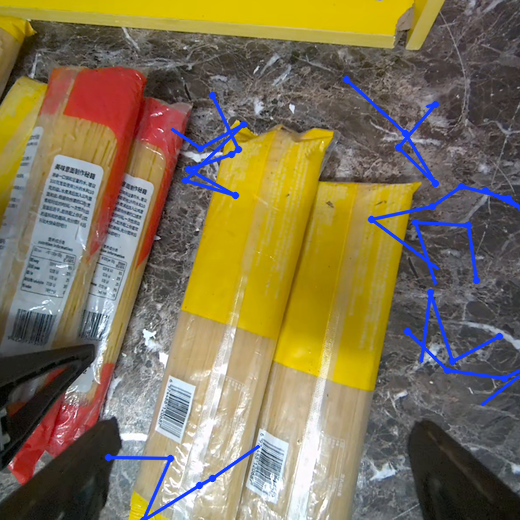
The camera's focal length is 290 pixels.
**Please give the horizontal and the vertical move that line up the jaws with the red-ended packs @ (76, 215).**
13.3 cm left and 2.6 cm up

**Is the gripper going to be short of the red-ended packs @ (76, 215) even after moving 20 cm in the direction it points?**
no

